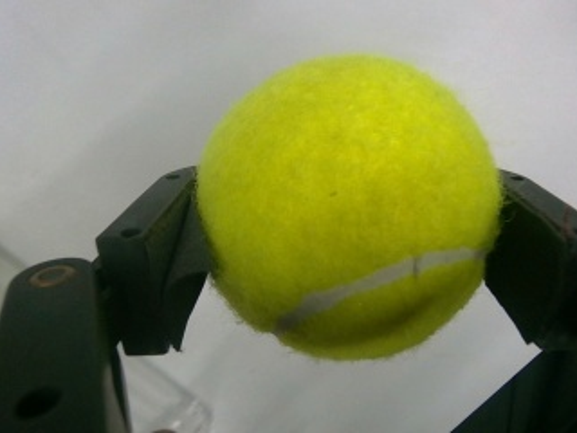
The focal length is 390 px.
**Question:** Estimate how far from the lens pixel (45, 168) is. Measure in cm. Leave out the unit.
**Answer:** 18.9

**Question:** Taking 2.6 centimeters as the threshold, is the yellow tennis ball @ (347, 208) beyond it from the camera? Answer yes or no.
**Answer:** yes

**Question:** What's the camera's distance to pixel (9, 138), in cm? Leave out the unit.
**Answer:** 18.5

**Question:** Pixel (408, 49) — depth, in cm? Leave out the unit.
**Answer:** 18.6

**Question:** Estimate the camera's range to pixel (60, 82). Measure in cm. Leave out the unit.
**Answer:** 18.2

**Question:** From the camera, how far is pixel (458, 46), in cm? Leave out the unit.
**Answer:** 18.7

**Question:** Tell me the distance from the viewpoint to pixel (318, 38). Measure in cm. Leave out the unit.
**Answer:** 18.4

**Question:** Range to pixel (255, 78), in cm? Leave out the unit.
**Answer:** 18.6

